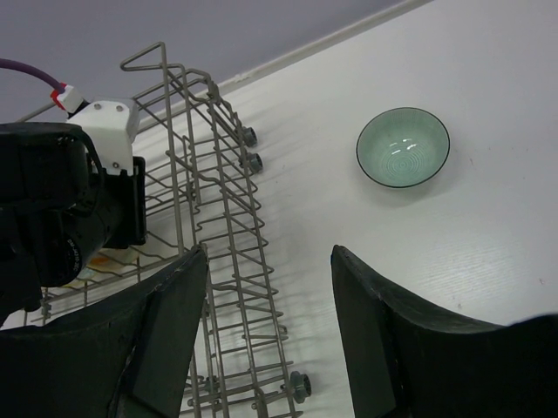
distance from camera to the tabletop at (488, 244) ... 410mm.
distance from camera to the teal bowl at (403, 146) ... 475mm.
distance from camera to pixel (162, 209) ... 584mm.
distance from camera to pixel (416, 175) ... 450mm.
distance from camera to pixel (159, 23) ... 531mm.
